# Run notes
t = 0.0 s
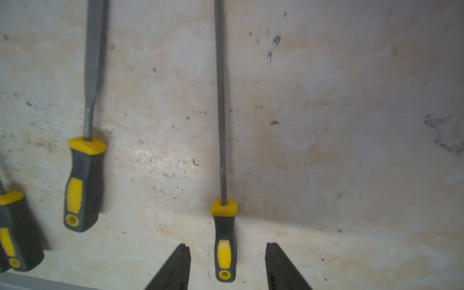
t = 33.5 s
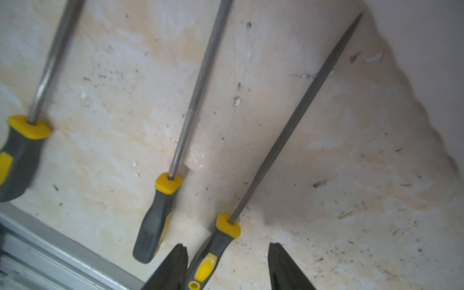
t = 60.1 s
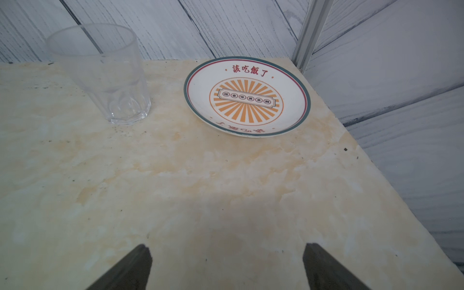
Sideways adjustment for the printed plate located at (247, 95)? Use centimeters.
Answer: right 2.8cm
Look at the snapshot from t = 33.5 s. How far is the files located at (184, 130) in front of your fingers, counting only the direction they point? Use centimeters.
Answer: 2.3cm
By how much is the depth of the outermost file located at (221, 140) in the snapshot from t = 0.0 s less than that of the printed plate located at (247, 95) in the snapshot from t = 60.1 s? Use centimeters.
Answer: 17.5cm
